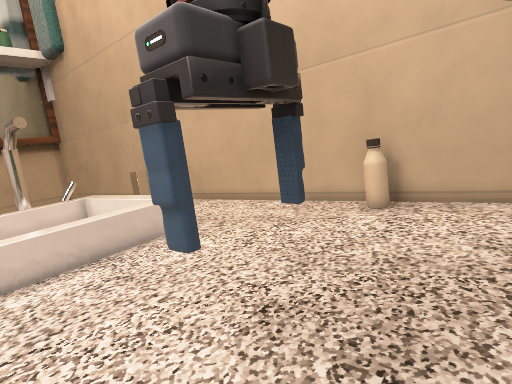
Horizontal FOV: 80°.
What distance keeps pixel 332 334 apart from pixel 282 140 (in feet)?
0.545

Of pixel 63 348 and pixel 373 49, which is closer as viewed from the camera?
pixel 63 348

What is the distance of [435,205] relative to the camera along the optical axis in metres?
0.588

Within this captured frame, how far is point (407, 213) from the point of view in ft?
1.841

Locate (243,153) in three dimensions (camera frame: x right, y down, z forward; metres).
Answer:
(-0.037, -0.113, 0.900)

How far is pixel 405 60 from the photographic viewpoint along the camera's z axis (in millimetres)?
593

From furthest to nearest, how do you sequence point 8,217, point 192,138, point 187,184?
point 192,138 → point 8,217 → point 187,184

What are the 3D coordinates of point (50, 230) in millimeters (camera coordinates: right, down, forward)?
(-334, 63, 500)

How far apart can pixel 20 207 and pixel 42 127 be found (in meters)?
1.049

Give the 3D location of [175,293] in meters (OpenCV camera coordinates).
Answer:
(-0.096, 0.122, 0.368)

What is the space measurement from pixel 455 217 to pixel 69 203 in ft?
3.190

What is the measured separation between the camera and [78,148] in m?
1.604

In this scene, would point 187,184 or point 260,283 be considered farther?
point 260,283

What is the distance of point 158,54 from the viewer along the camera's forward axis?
0.168 m

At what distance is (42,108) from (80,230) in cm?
154.0

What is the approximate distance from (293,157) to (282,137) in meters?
0.020

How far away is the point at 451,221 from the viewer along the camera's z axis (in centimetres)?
48.6

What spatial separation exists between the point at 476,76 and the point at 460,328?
0.478 metres

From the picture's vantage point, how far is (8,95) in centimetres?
156.6

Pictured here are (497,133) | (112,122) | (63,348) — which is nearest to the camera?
(63,348)

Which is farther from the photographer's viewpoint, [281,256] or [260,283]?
[281,256]

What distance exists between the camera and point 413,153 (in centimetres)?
61.8

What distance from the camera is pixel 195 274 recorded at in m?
0.417
